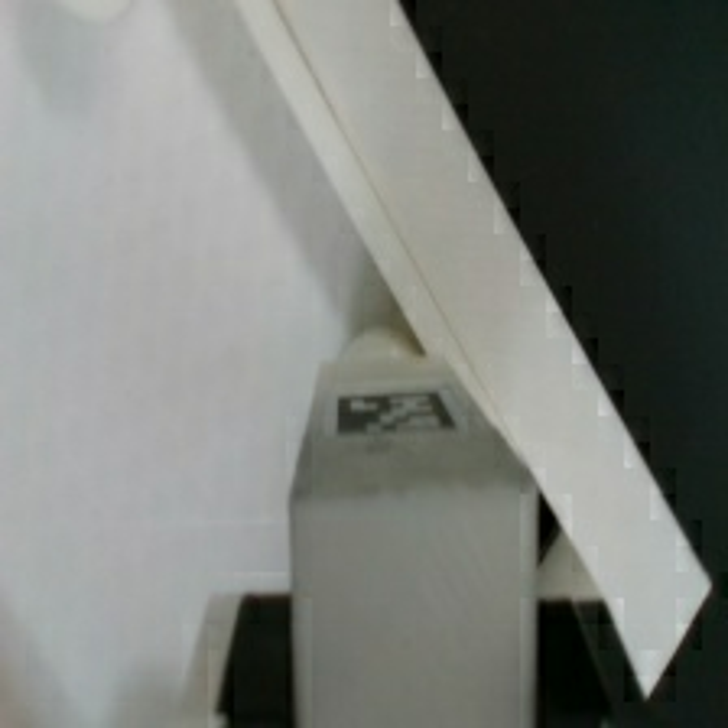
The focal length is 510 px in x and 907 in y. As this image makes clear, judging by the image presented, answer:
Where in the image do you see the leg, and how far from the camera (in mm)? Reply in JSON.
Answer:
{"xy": [489, 284], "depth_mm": 121}

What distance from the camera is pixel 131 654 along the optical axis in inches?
6.15

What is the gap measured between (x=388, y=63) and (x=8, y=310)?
0.12 m

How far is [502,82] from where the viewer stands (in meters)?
0.14

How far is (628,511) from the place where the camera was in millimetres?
125

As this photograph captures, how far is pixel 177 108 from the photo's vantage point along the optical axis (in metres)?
0.14

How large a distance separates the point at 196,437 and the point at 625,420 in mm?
125

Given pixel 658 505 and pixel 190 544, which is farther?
pixel 190 544

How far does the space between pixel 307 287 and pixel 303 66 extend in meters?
0.04

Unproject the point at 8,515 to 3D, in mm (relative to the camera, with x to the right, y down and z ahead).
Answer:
(-109, 27, 154)

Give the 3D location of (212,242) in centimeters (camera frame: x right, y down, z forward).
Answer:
(-4.5, -1.9, 14.7)

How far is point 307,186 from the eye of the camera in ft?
0.47

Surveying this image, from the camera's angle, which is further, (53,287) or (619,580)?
(53,287)

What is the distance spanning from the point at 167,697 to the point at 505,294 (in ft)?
0.39

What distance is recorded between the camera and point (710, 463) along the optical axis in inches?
5.93

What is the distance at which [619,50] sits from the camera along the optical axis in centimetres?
14.3

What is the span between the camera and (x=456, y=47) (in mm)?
143
